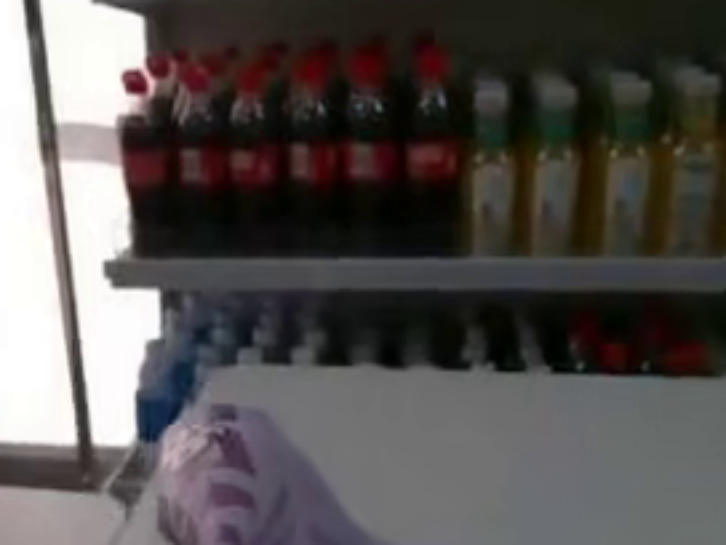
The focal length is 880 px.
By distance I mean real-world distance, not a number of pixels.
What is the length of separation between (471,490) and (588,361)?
747mm

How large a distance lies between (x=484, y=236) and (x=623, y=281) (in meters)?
0.164

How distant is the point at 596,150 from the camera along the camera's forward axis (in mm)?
1111

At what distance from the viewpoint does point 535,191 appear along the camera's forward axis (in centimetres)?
110.4

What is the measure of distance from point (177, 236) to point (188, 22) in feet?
1.408

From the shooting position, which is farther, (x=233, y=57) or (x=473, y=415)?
(x=233, y=57)

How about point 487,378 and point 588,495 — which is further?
point 487,378

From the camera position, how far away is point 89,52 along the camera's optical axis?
1.600 metres

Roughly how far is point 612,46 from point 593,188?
0.324 meters

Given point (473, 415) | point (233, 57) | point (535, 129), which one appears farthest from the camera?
point (233, 57)

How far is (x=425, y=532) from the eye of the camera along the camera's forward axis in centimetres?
42.8

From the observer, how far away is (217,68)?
1.205 meters

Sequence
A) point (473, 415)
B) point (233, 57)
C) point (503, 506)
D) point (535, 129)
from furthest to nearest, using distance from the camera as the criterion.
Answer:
1. point (233, 57)
2. point (535, 129)
3. point (473, 415)
4. point (503, 506)

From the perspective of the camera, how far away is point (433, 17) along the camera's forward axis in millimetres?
1354

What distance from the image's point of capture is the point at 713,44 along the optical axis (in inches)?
53.24

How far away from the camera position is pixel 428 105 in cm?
108.5

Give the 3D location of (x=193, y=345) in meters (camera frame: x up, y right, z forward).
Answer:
(-0.110, -0.256, 1.301)

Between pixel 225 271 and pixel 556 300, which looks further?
pixel 556 300

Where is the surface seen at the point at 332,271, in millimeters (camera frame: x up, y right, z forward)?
(0, -42, 1120)

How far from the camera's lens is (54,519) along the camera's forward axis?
44.8 cm

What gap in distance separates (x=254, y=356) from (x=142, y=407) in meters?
0.201

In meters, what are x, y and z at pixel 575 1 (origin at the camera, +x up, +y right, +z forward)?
(0.369, 0.280, 1.344)

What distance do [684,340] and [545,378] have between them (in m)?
0.630
